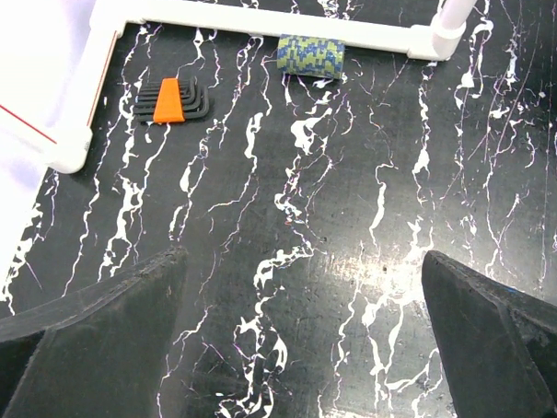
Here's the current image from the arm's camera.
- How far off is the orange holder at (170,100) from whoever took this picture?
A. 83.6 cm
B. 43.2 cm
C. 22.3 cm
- B
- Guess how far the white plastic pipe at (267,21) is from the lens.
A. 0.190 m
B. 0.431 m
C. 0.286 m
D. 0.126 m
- B
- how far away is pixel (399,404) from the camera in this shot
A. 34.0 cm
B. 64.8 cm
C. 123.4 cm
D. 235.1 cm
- A
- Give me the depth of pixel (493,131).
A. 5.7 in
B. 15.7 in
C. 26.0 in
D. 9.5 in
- B
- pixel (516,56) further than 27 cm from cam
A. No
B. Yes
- B
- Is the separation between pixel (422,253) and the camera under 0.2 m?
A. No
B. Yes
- A
